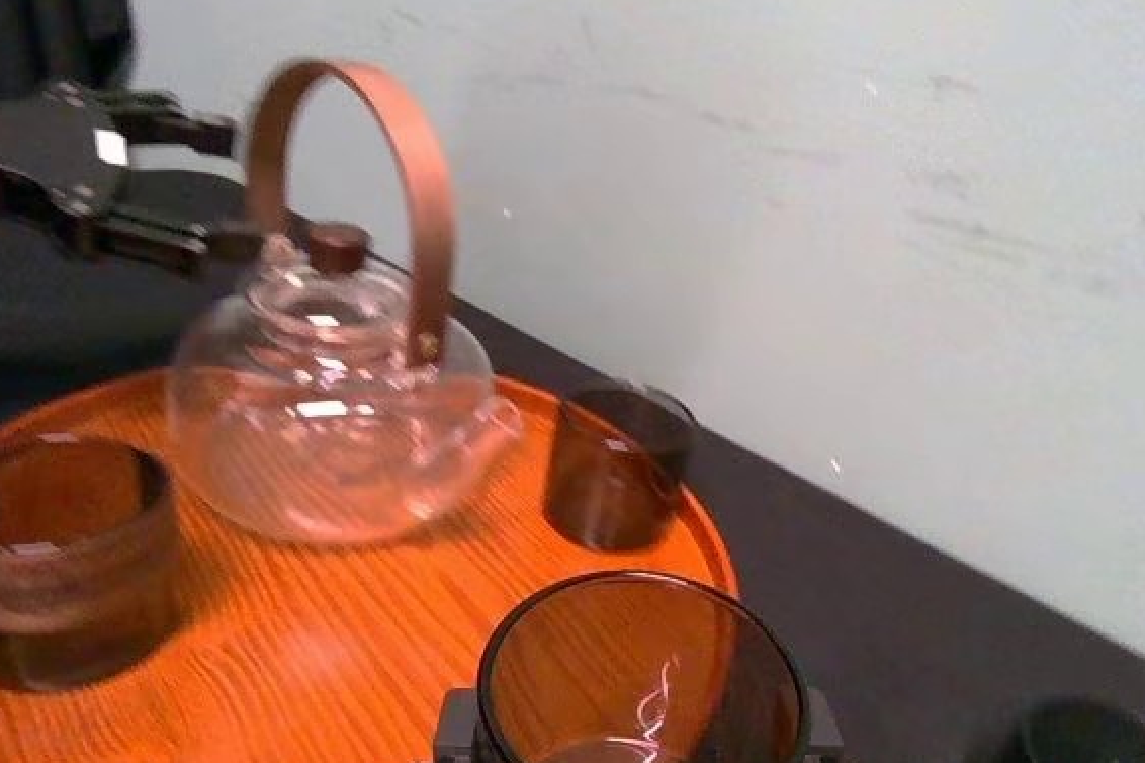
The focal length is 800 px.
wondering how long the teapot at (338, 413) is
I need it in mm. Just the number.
186
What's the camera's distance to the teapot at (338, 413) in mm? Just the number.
312
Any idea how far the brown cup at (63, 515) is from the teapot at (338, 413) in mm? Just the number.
104
